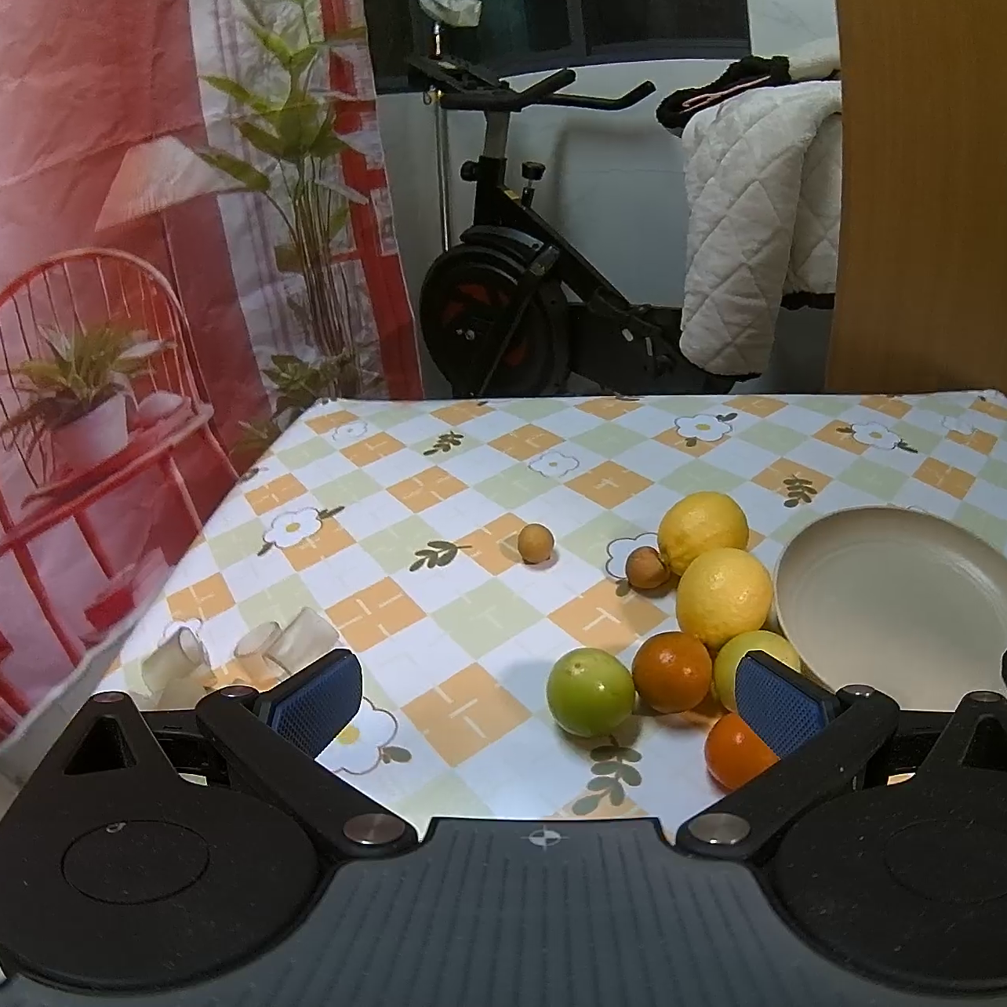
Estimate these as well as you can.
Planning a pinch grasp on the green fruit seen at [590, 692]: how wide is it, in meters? 0.046
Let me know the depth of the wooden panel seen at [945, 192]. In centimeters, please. 50.9
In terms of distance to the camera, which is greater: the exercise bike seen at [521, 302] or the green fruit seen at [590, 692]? exercise bike
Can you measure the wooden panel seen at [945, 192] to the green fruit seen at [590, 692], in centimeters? 70.9
